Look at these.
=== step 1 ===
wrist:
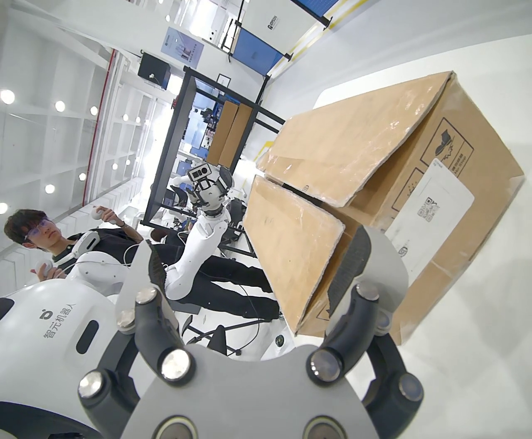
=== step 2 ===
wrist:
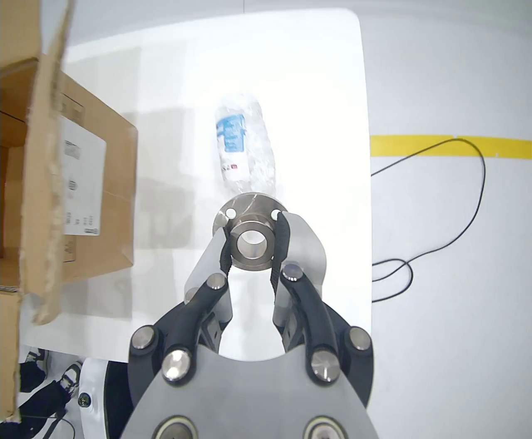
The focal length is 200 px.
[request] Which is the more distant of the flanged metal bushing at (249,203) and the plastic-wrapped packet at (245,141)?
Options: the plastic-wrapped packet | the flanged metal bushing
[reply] the plastic-wrapped packet
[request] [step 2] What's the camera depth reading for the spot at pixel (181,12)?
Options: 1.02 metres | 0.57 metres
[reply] 1.02 metres
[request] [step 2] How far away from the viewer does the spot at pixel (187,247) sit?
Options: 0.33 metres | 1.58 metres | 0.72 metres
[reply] 0.33 metres
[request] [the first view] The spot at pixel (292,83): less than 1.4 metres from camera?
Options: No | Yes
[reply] No
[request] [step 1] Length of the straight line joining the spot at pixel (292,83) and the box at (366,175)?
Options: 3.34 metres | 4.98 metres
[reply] 3.34 metres
